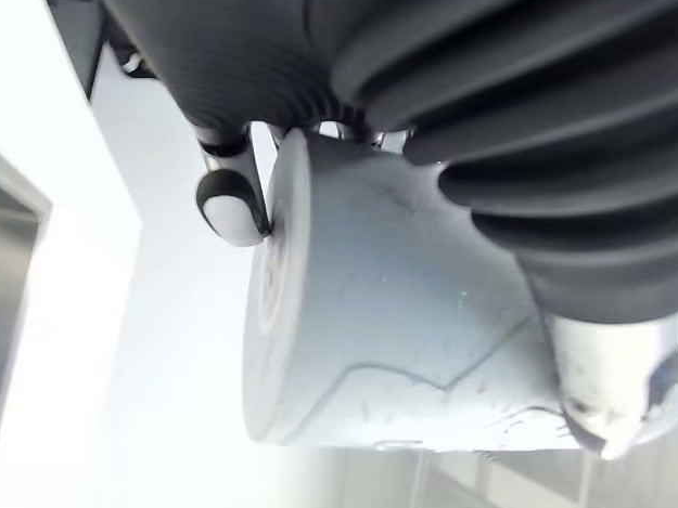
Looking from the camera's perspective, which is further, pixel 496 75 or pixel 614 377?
pixel 614 377

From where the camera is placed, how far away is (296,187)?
0.294 feet

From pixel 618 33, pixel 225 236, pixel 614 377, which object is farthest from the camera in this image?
pixel 225 236

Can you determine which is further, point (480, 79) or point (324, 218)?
point (324, 218)

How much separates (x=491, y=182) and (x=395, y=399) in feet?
0.177

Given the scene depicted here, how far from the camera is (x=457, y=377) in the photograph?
0.081 meters

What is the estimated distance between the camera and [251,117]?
83 mm

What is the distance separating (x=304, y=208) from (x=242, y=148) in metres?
0.035

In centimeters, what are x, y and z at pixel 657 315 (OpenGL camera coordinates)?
(6.0, -1.2, -6.0)

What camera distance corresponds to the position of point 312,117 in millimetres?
86

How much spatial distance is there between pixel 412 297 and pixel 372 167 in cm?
3.7

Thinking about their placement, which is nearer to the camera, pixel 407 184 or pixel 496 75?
pixel 496 75

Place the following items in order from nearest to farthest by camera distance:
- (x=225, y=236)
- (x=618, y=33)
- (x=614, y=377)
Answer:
(x=618, y=33), (x=614, y=377), (x=225, y=236)

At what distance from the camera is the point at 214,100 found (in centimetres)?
7.5

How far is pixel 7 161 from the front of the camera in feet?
1.051

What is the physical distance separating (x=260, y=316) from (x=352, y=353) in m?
0.042

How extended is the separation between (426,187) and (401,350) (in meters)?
0.043

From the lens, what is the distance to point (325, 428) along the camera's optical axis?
0.081 metres

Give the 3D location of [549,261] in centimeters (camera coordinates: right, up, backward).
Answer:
(3.9, -0.1, -6.0)

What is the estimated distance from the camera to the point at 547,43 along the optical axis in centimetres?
4.4

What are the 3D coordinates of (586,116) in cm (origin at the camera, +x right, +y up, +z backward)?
(3.5, 1.9, -4.7)

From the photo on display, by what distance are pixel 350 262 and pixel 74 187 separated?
61.1 centimetres

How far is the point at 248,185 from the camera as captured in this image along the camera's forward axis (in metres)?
0.104
